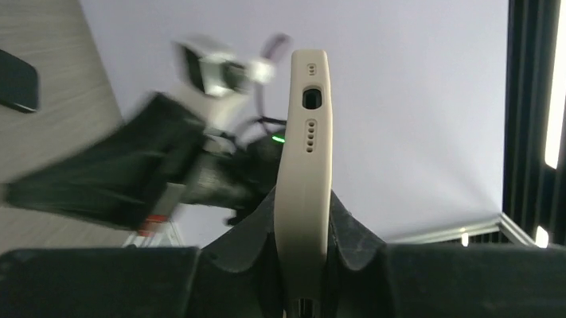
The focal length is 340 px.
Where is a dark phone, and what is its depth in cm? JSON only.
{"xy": [3, 76], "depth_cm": 46.3}
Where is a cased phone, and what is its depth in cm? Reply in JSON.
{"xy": [303, 176], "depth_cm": 8.2}
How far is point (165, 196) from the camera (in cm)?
26.1
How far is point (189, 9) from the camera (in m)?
0.743
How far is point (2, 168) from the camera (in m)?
0.448
